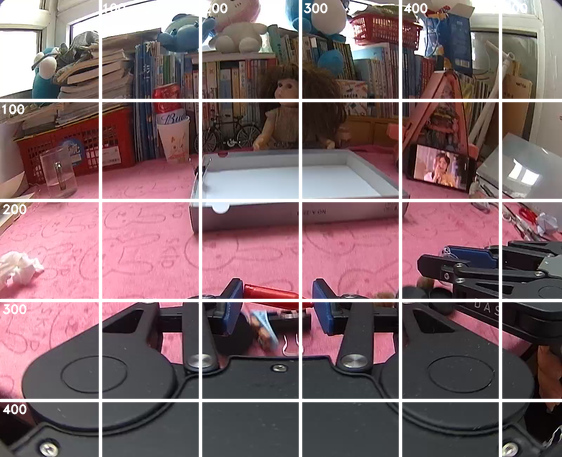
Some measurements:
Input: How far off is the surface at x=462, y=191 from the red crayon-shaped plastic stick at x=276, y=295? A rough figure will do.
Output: Estimated: 52 cm.
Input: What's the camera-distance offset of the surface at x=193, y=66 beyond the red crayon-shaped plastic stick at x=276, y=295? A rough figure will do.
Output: The surface at x=193, y=66 is farther by 39 cm.
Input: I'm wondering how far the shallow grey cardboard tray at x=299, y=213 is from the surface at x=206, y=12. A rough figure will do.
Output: About 70 cm.
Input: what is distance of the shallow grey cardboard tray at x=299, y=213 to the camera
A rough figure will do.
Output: Looks like 33 cm.
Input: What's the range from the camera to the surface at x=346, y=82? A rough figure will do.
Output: The depth is 60 cm.
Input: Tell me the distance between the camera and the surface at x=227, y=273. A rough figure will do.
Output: The camera is 26 cm from the surface at x=227, y=273.
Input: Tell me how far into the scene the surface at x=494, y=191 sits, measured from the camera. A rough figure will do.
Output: About 48 cm.
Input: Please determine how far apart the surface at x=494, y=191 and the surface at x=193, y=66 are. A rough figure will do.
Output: About 80 cm, straight-line.
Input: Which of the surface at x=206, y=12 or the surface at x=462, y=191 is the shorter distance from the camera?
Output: That's the surface at x=462, y=191.
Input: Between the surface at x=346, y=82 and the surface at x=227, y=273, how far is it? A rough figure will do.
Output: ~59 cm
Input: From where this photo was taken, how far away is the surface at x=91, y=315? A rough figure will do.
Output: Roughly 19 cm.
